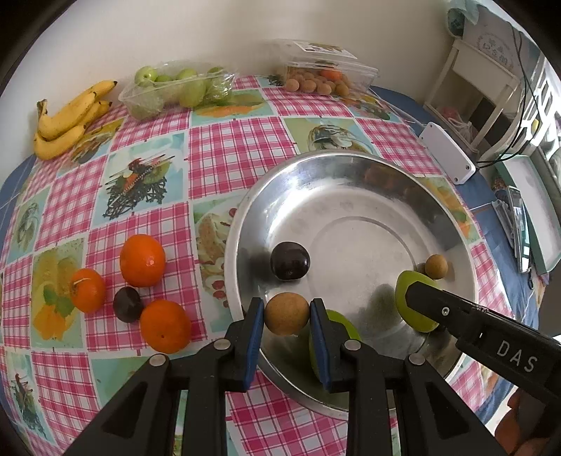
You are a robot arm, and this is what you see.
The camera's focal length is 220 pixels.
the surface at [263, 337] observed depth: 5 inches
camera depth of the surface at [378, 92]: 15 inches
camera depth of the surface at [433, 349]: 6 inches
